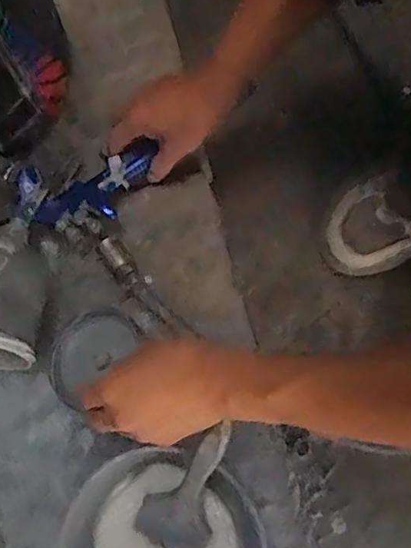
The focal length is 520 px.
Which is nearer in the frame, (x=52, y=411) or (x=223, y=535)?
(x=223, y=535)

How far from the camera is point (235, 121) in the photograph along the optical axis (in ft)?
2.058

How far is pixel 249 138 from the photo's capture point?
63.3 centimetres

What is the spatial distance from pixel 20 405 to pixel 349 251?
38.7cm

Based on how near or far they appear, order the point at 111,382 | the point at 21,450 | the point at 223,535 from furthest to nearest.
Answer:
1. the point at 21,450
2. the point at 223,535
3. the point at 111,382

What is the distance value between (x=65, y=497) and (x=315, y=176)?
44.5 cm

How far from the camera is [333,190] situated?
0.623 metres

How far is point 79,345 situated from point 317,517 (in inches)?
12.33

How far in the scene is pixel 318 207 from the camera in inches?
24.62

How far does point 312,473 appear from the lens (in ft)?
1.895

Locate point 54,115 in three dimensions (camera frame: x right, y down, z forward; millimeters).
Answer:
(-171, -176, 604)

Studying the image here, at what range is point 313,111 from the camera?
0.616 metres

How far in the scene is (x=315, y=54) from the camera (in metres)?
0.598

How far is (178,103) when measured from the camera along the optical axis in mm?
522

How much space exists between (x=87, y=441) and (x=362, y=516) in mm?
307

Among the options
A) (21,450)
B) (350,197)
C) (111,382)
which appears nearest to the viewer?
(111,382)

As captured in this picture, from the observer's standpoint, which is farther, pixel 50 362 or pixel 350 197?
pixel 350 197

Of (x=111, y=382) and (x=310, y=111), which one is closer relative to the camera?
(x=111, y=382)

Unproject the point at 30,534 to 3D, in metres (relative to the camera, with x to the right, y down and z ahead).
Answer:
(-0.169, 0.252, 0.484)

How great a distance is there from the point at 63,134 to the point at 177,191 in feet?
0.487

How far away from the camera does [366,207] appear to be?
1.913 feet

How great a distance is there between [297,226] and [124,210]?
0.205 metres

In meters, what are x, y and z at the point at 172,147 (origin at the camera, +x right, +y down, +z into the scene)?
(-0.033, -0.125, 0.540)
